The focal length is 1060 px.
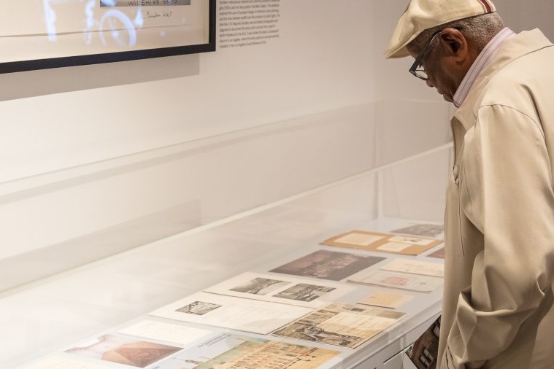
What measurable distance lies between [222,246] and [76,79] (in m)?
0.71

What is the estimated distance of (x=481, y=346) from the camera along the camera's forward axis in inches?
91.0

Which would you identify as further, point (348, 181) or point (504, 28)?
point (348, 181)

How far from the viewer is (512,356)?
2393 mm

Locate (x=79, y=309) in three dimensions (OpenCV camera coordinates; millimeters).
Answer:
(-402, 256, 2152)

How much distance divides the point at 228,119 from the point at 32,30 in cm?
108

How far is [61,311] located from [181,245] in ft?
1.39

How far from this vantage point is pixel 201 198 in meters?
2.57

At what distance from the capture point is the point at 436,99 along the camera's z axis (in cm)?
485

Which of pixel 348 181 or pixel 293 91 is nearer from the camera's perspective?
pixel 348 181

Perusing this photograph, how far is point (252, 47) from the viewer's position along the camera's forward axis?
3762 mm

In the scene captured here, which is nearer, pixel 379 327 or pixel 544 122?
pixel 544 122

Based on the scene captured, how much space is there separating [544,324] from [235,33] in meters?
1.70

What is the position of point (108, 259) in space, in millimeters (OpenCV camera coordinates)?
(-315, 142, 1972)

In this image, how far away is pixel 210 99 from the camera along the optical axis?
3.57 metres

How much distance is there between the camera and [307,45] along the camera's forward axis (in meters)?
4.11

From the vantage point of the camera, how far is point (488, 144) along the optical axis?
7.20 ft

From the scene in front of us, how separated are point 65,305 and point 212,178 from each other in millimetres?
1100

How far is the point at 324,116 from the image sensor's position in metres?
4.11

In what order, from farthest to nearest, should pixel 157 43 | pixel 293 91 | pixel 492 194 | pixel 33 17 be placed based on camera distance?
pixel 293 91 → pixel 157 43 → pixel 33 17 → pixel 492 194

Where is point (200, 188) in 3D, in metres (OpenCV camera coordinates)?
(-0.20, 0.01, 2.75)

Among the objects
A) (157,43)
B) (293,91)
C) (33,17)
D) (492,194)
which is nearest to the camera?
(492,194)

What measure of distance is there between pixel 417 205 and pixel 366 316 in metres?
0.88
